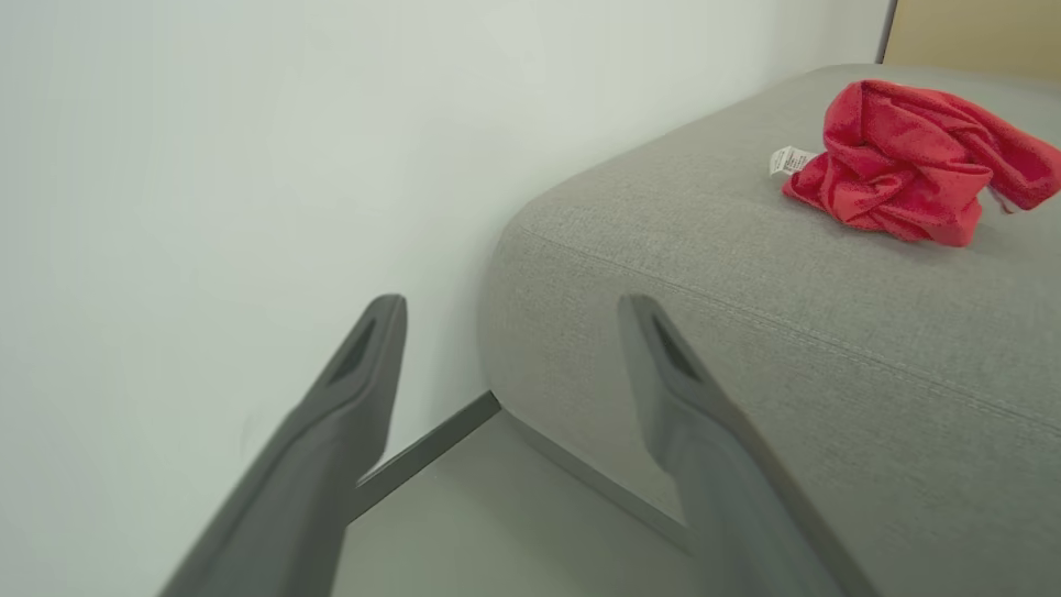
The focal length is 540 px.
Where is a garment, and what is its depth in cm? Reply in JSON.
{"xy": [923, 146], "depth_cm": 38.7}
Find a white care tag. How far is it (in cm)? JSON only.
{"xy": [785, 163], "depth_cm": 49.4}
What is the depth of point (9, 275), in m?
0.330
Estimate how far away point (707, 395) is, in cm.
8.1
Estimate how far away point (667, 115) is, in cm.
84.9
